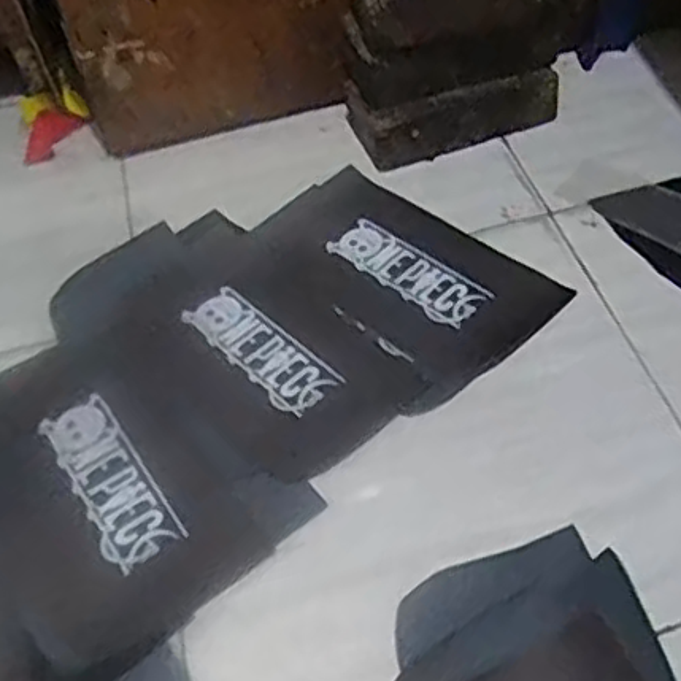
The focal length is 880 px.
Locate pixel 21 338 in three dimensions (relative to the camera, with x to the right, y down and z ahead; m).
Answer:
(-0.278, -0.002, 0.800)

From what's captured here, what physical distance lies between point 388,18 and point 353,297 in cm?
27.7

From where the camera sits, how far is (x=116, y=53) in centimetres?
85.5

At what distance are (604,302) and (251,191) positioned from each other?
0.369m

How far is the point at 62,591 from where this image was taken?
2.131ft

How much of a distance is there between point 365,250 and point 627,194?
0.262 meters

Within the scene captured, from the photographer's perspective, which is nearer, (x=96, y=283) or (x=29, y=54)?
(x=96, y=283)

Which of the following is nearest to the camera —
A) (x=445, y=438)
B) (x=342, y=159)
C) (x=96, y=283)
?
(x=445, y=438)

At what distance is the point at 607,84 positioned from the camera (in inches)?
36.55

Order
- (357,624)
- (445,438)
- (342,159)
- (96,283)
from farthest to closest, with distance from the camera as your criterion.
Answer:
1. (342,159)
2. (96,283)
3. (445,438)
4. (357,624)

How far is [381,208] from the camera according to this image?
0.850m

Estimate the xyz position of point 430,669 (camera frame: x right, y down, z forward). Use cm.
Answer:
(5.9, 21.1, 58.1)

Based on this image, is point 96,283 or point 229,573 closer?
point 229,573

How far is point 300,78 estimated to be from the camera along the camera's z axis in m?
0.905

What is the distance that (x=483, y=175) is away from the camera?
863 mm

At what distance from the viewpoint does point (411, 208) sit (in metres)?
0.852

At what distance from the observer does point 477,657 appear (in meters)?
0.577

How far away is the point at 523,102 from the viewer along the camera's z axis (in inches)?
34.87

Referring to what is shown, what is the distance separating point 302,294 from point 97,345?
18.2 centimetres

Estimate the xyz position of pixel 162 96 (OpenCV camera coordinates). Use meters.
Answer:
(-0.181, -0.249, 0.903)

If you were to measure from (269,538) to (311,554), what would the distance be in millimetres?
35

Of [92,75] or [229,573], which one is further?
[92,75]

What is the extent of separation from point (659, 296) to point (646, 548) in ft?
0.783
